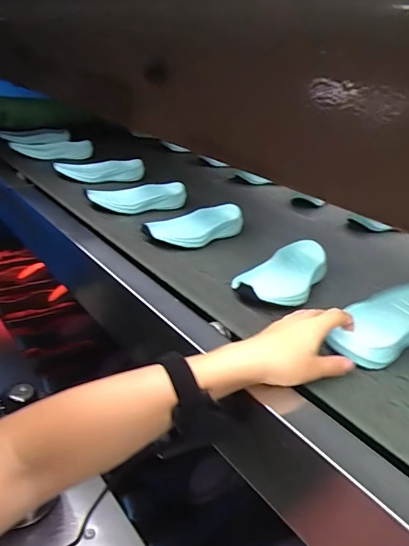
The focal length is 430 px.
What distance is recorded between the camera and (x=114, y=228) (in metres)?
0.743

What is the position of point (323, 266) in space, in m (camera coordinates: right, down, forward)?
(0.171, -0.009, 0.624)

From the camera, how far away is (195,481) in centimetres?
81.8

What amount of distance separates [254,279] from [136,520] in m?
0.533

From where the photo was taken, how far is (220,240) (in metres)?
0.744

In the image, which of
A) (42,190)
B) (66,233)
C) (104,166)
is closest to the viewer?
(66,233)

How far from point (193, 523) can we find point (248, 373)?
21.85 inches

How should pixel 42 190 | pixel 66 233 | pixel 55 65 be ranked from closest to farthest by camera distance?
1. pixel 55 65
2. pixel 66 233
3. pixel 42 190

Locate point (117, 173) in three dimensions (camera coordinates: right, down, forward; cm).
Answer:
(-20.2, -23.0, 100.2)

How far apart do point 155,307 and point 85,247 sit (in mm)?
202

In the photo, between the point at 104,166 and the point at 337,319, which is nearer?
the point at 337,319

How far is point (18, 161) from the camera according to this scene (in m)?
1.091

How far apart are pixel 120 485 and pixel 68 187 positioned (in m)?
0.608

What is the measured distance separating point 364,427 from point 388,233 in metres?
0.638

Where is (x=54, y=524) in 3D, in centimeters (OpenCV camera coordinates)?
(-24.2, 40.6, 69.8)

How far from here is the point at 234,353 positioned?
0.382 m

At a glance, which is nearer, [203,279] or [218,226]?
[203,279]

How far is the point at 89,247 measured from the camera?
2.163 feet

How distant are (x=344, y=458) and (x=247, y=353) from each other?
4.37 inches

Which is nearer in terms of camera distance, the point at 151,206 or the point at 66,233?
the point at 66,233

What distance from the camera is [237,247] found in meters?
0.751

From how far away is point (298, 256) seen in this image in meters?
0.656

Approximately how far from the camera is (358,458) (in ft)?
1.100
